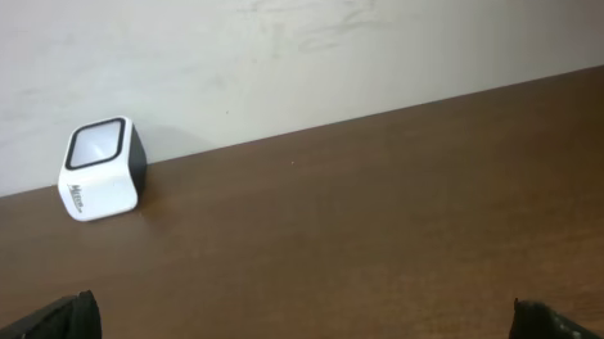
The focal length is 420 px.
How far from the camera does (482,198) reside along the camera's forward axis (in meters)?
0.404

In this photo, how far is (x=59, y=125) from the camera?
0.608 m

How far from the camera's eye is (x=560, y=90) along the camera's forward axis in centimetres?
57.8

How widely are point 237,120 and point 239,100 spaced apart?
30mm

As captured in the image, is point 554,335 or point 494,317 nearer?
point 554,335

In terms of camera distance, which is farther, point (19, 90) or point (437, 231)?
point (19, 90)

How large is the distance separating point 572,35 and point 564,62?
39 millimetres

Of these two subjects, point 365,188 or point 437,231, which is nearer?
point 437,231

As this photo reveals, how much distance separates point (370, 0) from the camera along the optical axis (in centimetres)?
56.2

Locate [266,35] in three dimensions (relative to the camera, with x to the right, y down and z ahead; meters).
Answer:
(-0.049, -0.185, 0.572)

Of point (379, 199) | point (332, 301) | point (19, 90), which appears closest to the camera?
point (332, 301)

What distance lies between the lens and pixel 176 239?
0.450 meters

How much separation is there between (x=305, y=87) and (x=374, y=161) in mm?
170

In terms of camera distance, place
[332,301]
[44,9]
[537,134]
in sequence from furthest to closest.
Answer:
[44,9]
[537,134]
[332,301]

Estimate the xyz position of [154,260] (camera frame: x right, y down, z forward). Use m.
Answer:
(-0.151, 0.093, 0.425)

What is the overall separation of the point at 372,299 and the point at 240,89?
38.4 centimetres

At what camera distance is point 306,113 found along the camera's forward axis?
62.9 cm

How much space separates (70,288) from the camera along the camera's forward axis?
0.410 meters

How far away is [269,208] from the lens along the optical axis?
0.465 meters

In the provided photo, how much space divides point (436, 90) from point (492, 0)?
14.0 cm

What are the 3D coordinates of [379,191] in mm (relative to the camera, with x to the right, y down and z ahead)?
(83, 24, 449)

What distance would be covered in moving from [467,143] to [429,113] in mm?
108

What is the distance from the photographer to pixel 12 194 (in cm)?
65.3
